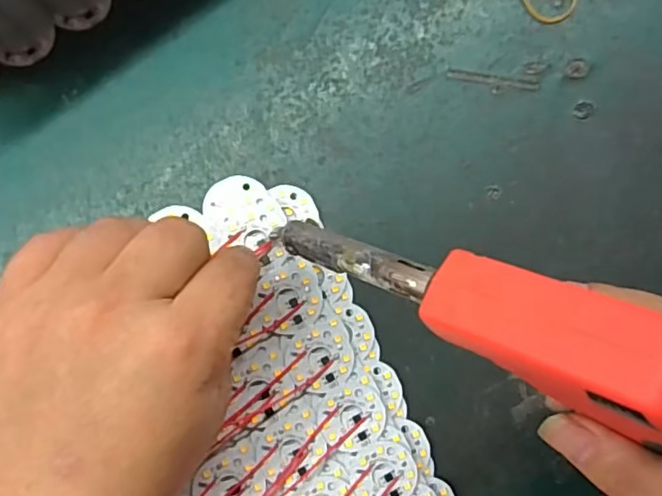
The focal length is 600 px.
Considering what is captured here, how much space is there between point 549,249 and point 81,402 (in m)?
0.218

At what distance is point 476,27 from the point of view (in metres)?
0.307

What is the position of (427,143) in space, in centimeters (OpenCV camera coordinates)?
(5.0, -5.3, 30.1)

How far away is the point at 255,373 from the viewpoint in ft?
0.905

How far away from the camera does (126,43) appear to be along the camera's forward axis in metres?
0.307

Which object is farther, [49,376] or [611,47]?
[611,47]

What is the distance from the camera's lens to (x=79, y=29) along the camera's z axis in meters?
0.307

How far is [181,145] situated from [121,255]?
9.9 centimetres

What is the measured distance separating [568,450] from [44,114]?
271mm

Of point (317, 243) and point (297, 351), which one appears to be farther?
point (297, 351)

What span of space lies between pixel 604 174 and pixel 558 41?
75 millimetres

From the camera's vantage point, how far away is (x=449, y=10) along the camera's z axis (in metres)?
0.308

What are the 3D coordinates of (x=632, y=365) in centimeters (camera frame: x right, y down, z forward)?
(7.6, 3.0, 14.0)

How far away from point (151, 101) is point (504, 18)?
0.597 feet

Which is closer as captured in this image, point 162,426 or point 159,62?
point 162,426

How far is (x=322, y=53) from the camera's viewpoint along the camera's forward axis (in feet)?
0.998

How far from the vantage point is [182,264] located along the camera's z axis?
219mm

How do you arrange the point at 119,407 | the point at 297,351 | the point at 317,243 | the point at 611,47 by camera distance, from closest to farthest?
the point at 119,407, the point at 317,243, the point at 297,351, the point at 611,47

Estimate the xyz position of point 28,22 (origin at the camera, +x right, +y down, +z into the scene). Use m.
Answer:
(-0.128, -0.097, 0.285)

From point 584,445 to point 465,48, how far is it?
206 millimetres

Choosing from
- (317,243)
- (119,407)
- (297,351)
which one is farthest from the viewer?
(297,351)

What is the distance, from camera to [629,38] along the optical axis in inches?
12.03

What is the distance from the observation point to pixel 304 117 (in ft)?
0.987
